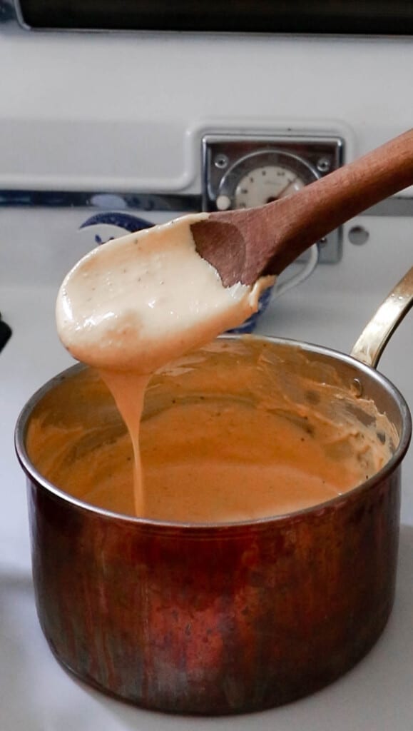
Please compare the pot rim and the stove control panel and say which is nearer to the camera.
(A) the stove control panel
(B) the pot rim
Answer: (B) the pot rim
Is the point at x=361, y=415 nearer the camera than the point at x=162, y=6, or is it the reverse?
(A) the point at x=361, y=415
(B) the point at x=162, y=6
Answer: (A) the point at x=361, y=415
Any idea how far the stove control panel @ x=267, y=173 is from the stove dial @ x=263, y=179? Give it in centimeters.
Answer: 0.4 cm
